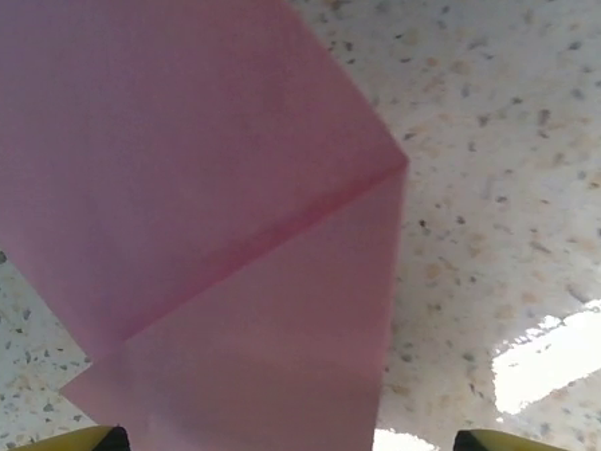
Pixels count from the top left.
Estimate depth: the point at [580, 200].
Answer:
Roughly 0.117 m
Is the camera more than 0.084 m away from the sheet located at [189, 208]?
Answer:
Yes
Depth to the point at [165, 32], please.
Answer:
Roughly 0.122 m
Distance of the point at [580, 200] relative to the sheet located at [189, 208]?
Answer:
Roughly 0.089 m
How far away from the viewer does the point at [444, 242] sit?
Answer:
Roughly 0.121 m
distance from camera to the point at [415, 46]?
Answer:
Roughly 0.119 m
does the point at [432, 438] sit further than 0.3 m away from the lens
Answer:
No
